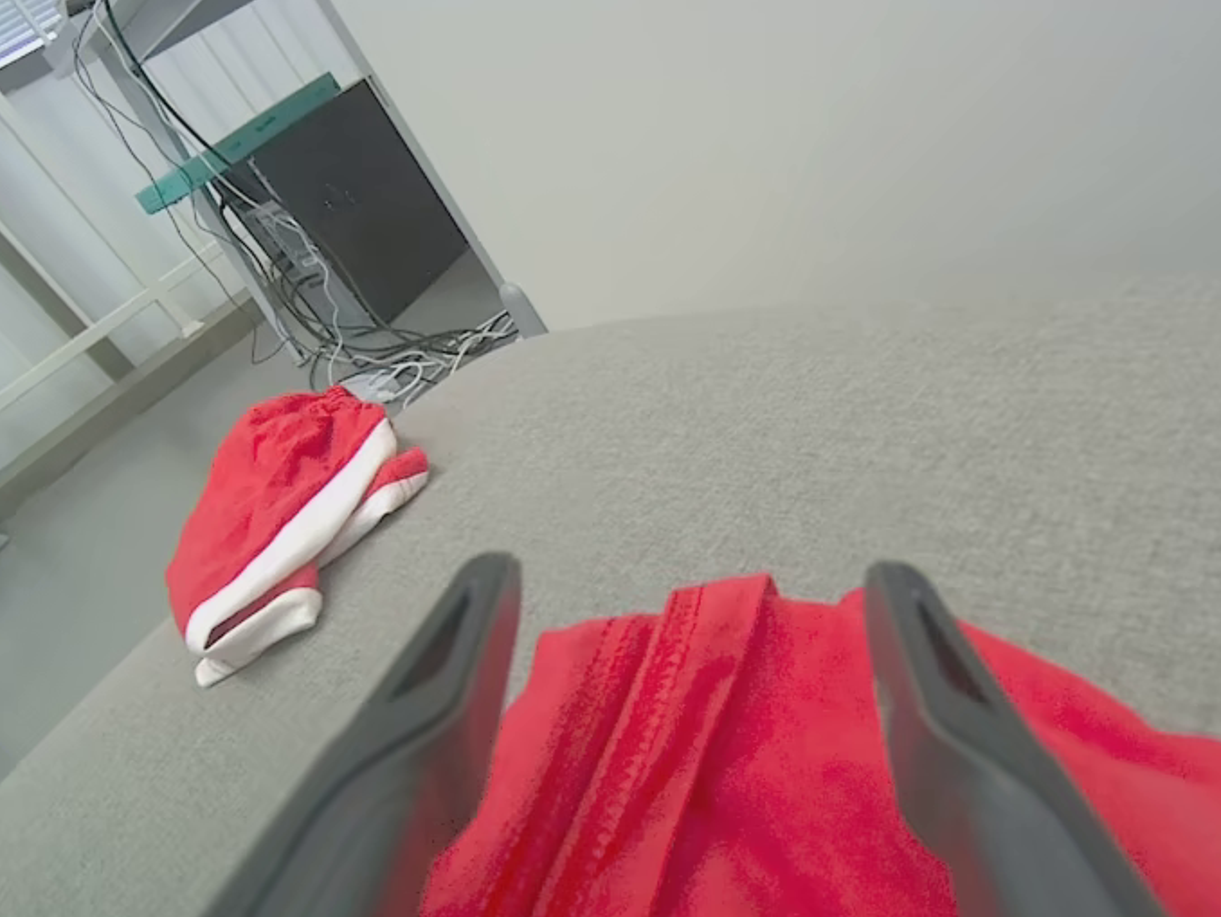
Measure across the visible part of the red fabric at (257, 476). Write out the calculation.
True size: about 12.9 cm
Opposite edges: (165, 572), (343, 390)
Apparent size = sqrt((343 - 165)^2 + (572 - 390)^2) = 255 px
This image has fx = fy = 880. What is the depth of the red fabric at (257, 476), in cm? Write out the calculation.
Depth = focal length * true size / apparent size = 880 * 12.9 / 255 = 44.5 cm
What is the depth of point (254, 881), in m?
0.064
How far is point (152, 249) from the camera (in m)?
2.710
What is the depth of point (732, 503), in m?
0.293
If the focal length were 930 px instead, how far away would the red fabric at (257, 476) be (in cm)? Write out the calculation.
Depth = focal length * true size / apparent size = 930 * 12.9 / 255 = 47.0 cm
